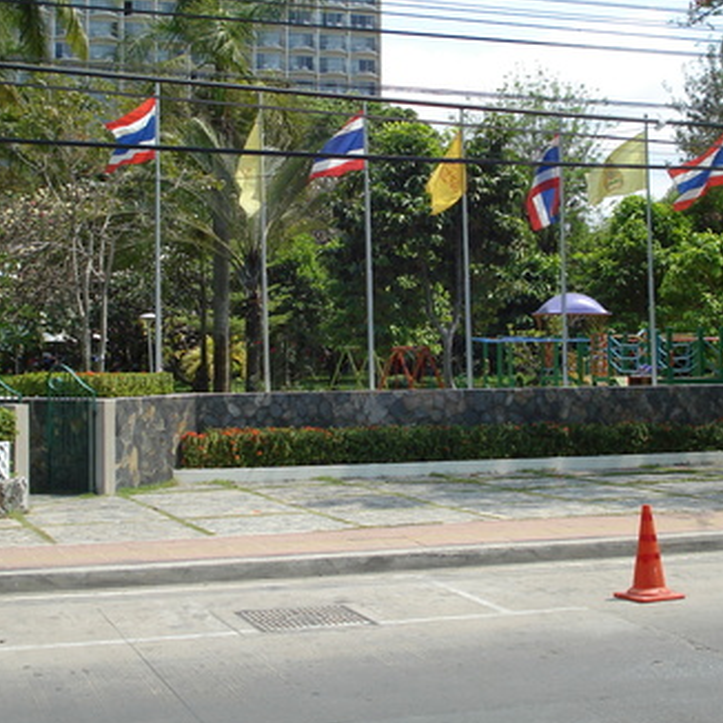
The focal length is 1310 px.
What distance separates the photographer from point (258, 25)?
103 feet

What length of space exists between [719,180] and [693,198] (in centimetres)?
64

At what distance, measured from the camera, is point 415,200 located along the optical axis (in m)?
36.1

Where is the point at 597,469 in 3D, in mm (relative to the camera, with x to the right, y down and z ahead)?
(4098, 1861, 22781)

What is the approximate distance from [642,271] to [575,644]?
3818 cm

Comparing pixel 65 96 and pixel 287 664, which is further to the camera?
pixel 65 96

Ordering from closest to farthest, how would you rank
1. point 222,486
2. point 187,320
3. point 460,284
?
1. point 222,486
2. point 460,284
3. point 187,320

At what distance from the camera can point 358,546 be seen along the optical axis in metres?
13.5

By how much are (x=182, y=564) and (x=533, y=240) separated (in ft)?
96.1

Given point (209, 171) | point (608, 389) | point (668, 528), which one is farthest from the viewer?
point (209, 171)

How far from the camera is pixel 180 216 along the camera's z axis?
32839 millimetres

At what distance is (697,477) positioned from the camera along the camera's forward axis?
2094cm

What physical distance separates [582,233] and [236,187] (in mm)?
27557

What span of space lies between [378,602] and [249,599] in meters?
1.12

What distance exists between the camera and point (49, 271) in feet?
118

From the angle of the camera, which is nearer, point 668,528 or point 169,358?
point 668,528

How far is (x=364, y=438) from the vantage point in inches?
861

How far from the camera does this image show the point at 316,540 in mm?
14074

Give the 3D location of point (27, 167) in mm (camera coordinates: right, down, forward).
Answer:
(-9696, -5638, 37980)

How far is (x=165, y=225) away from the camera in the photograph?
3549cm

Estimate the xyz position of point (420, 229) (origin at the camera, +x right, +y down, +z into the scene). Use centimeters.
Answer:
(165, -370, 3657)

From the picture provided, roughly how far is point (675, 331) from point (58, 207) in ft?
60.8

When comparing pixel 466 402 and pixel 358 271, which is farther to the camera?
pixel 358 271
